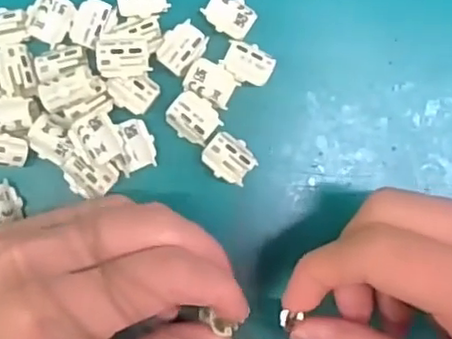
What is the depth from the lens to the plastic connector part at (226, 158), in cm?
28.0
